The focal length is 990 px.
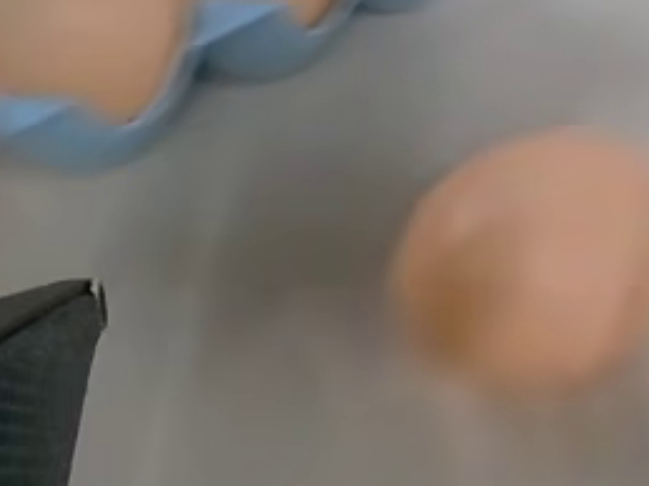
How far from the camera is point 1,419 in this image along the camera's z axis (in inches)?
3.03

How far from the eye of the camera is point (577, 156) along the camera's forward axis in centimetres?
15.0

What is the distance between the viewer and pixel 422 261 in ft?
0.510

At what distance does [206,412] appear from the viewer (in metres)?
0.157

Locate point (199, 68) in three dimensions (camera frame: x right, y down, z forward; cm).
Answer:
(-2.8, -4.0, 23.0)

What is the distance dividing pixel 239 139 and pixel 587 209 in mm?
90

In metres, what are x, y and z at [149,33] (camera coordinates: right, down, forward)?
(-0.031, -0.037, 0.179)

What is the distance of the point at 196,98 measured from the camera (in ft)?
0.729

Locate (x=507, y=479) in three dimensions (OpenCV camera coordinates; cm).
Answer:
(2.7, 3.5, 14.6)

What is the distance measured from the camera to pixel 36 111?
0.169 m

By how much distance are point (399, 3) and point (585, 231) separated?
0.100 m

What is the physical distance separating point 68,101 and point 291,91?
0.065 meters

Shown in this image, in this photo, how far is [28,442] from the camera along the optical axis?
0.272 feet

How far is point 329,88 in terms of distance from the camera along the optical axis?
225mm

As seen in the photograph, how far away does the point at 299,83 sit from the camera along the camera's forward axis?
0.226 m
